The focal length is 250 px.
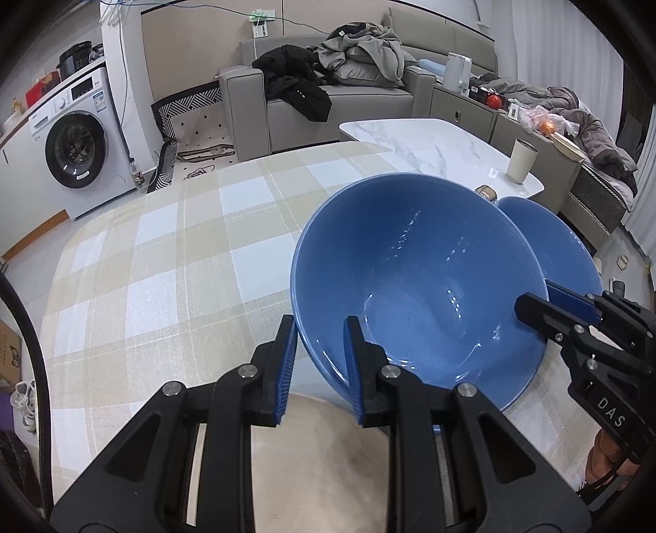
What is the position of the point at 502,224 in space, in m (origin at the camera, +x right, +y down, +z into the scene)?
(0.159, -0.032, 0.172)

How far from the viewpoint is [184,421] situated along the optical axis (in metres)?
0.059

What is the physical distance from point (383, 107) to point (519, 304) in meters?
1.869

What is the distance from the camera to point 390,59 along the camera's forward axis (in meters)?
1.465

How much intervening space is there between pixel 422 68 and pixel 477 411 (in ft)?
9.039

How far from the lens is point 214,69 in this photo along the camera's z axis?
61.44 inches

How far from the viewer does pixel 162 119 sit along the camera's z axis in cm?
168.1

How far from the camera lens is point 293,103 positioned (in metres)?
1.315

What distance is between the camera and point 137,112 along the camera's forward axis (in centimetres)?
108.0

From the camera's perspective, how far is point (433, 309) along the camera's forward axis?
0.673 feet

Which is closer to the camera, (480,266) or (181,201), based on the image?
(480,266)

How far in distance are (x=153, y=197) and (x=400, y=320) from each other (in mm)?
471

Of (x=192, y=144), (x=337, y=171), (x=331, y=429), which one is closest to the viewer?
(x=331, y=429)

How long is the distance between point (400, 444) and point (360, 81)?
212.7 centimetres

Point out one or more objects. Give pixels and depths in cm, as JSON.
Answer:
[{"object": "glossy blue ceramic bowl", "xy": [422, 283], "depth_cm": 21.4}, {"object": "beige-and-white checked cloth", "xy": [172, 263], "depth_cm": 29.0}, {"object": "round beige plate", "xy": [324, 459], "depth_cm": 14.5}]

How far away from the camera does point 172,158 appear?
1673 millimetres

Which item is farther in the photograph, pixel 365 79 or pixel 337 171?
pixel 365 79

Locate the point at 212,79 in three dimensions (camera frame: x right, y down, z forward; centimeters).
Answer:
(-93.3, -158.9, 162.9)
